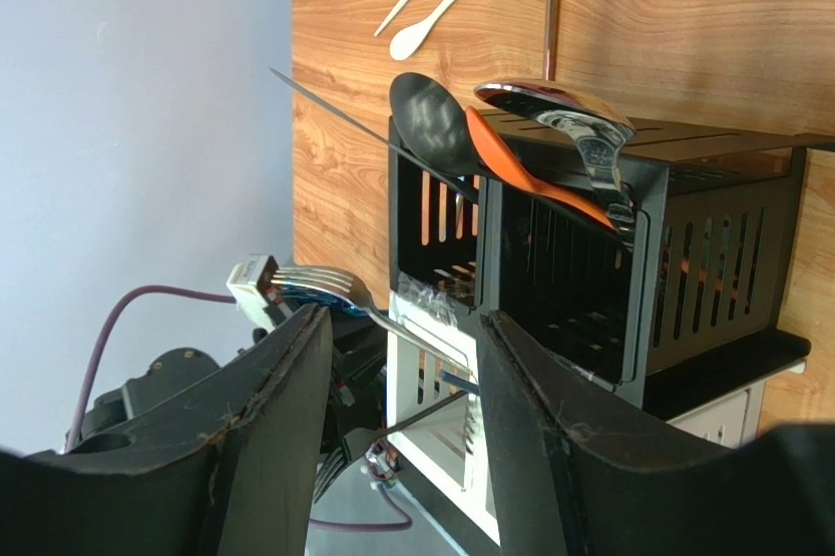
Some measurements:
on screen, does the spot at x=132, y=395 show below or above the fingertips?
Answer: below
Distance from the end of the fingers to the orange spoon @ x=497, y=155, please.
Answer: 122 millimeters
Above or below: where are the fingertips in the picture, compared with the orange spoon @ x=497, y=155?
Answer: below
